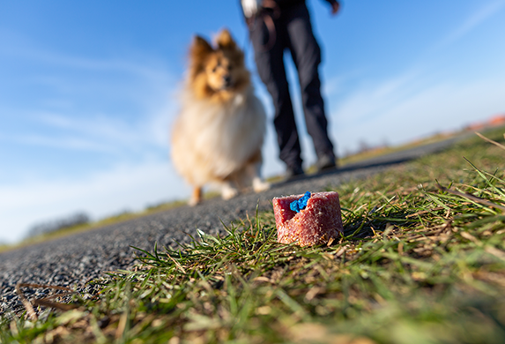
> need distance the red meat piece located at <308, 220> to point <415, 248>
1) 4 cm 2) 6 cm
1)
> From the viewpoint of this shot, is the red meat piece under 5.4 cm away?
1) Yes 2) No
2)
> Quick one: depth of point <285, 205>?
1) 14 cm 2) 8 cm
1)
